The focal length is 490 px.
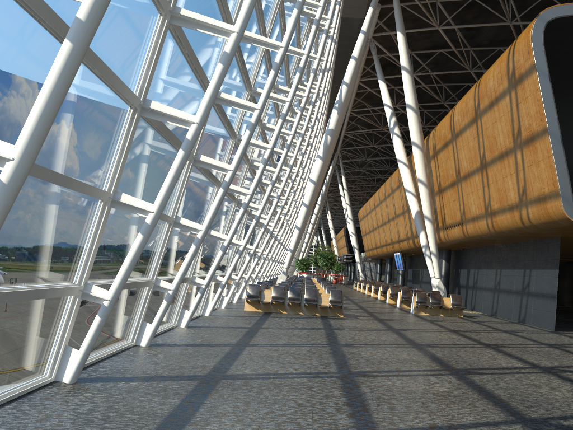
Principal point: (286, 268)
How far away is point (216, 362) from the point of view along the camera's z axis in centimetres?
740

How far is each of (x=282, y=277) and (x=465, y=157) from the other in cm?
1007

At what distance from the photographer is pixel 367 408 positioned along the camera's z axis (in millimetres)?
5412

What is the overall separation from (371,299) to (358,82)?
614 inches

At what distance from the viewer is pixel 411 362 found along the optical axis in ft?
27.7

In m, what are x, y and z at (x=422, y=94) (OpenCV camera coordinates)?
(12.03, -15.44, 43.73)

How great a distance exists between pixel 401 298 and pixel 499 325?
5.84 meters

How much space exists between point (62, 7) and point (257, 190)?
44.3 ft

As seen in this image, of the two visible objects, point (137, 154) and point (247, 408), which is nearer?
point (247, 408)

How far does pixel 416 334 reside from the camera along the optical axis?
12.6m

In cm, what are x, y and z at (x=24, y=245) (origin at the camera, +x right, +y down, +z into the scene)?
(-235, -21, 443)

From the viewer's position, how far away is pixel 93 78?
4652mm

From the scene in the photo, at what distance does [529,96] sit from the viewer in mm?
12834

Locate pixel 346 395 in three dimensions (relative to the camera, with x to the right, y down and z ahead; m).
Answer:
(0.72, 1.52, 5.92)

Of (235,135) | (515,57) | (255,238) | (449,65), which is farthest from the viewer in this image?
(449,65)

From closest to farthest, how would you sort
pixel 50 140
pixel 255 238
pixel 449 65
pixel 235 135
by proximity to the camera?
pixel 50 140
pixel 235 135
pixel 255 238
pixel 449 65

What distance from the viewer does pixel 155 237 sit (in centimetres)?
798

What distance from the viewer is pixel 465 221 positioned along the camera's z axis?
63.9 ft

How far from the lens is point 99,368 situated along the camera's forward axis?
6.54 metres

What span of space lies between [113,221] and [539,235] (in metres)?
14.3

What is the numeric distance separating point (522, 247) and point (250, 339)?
43.1ft

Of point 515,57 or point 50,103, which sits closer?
point 50,103

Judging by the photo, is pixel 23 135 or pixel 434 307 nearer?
pixel 23 135
